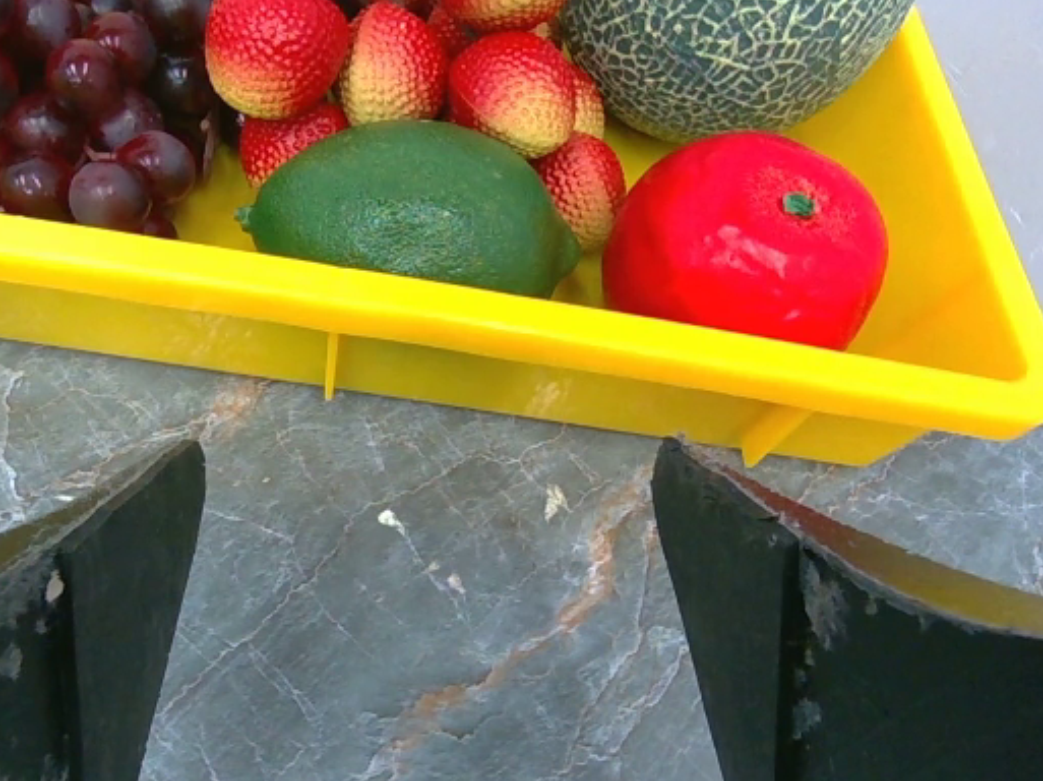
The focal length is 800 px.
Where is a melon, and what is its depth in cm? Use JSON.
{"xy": [732, 1], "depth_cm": 23.0}
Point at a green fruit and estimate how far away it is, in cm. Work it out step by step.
Location: (411, 198)
Opposite edges: (273, 175), (564, 221)
Span in pixels = √((564 - 273)² + (221 - 175)²) = 295 px
Actual span ≈ 7.9 cm
Distance = focal length × actual span / span in pixels = 800 × 7.9 / 295 = 21.4 cm
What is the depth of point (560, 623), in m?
0.211
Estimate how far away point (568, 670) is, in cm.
20.5
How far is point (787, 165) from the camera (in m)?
0.210
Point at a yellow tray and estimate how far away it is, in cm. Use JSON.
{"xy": [954, 354], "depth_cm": 22.2}
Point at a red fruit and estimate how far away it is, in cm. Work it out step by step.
Location: (275, 35)
Opposite edges: (208, 24), (335, 73)
Span in pixels = √((335 - 208)² + (73 - 24)²) = 136 px
Actual span ≈ 3.6 cm
Distance = focal length × actual span / span in pixels = 800 × 3.6 / 136 = 21.2 cm
